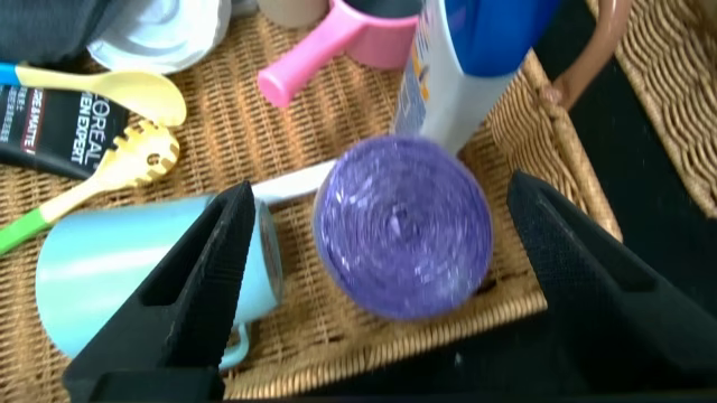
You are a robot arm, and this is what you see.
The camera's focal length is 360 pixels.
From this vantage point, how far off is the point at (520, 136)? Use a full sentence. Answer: From where the picture was taken, the point at (520, 136) is about 0.222 m away.
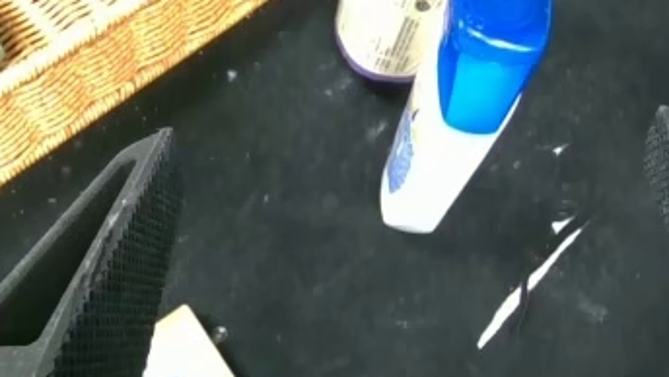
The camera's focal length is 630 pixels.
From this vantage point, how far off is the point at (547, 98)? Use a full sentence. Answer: From where the picture was taken, the point at (547, 98) is about 0.372 m away.
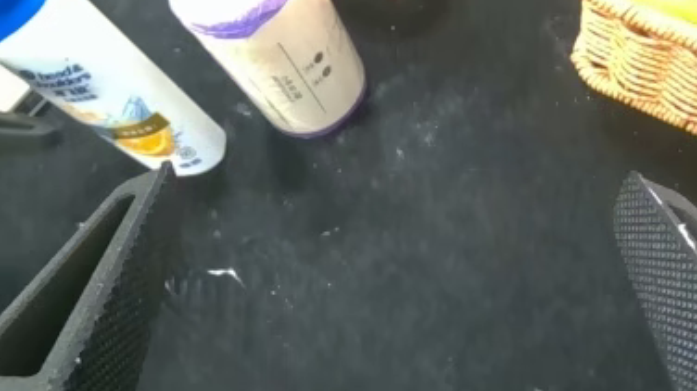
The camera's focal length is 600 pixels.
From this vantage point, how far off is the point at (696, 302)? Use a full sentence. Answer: From where the picture was taken, the point at (696, 302) is about 0.095 m away.
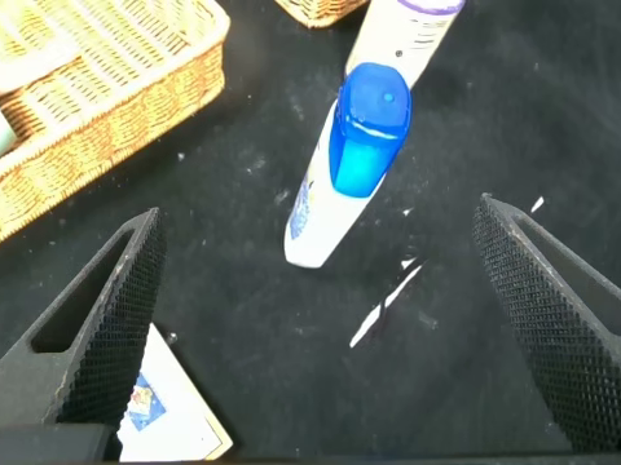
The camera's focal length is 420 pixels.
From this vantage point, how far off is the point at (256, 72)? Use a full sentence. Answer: From where the picture was taken, the point at (256, 72) is about 0.384 m away.
